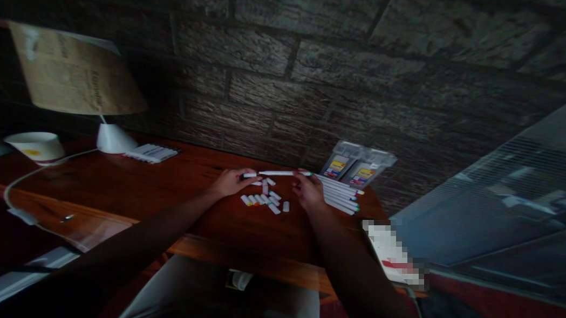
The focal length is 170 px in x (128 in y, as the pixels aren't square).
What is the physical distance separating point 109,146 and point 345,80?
2.194 ft

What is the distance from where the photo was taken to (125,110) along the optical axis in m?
0.382

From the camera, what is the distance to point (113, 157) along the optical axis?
436 millimetres

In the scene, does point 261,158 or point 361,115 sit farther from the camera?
point 261,158

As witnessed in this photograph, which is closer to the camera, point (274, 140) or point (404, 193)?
point (274, 140)

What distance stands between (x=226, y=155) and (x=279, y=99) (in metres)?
0.298

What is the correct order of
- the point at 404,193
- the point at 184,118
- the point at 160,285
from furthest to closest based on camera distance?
the point at 404,193 → the point at 184,118 → the point at 160,285

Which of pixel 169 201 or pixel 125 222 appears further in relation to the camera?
pixel 169 201

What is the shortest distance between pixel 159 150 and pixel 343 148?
0.553m

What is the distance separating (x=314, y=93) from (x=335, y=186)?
0.352m

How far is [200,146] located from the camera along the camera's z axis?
646mm

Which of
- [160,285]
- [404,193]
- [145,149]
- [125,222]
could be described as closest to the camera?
[125,222]

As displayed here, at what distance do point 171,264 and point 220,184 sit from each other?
0.287 m

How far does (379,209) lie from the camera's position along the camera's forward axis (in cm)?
50.7

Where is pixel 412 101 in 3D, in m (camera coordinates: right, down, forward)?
(0.315, -0.185, 0.483)

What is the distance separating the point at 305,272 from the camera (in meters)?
0.355

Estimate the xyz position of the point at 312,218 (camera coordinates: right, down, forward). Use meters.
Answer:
(0.063, 0.168, 0.354)

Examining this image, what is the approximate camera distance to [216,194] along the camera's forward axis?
0.351 meters

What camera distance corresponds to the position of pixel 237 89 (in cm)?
51.1

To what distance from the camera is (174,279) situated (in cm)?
32.5

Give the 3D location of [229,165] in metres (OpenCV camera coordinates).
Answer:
(-0.175, 0.029, 0.543)

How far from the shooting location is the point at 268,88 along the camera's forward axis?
19.83 inches

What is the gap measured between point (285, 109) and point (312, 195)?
0.342m
